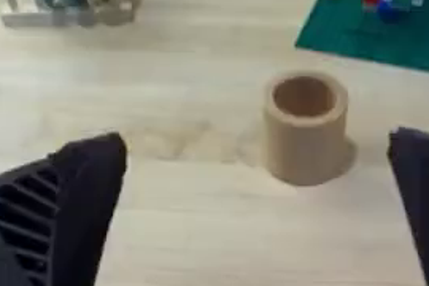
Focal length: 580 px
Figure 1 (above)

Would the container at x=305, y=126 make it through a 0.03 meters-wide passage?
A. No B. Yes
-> A
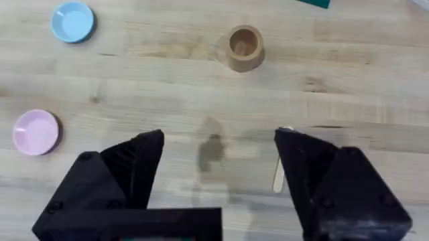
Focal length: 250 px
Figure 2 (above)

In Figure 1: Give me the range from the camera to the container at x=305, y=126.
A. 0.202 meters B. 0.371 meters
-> B
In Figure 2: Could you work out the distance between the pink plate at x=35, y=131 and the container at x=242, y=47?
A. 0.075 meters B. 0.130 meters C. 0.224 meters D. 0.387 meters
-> D
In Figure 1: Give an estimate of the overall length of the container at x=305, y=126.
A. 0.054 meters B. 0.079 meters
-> B
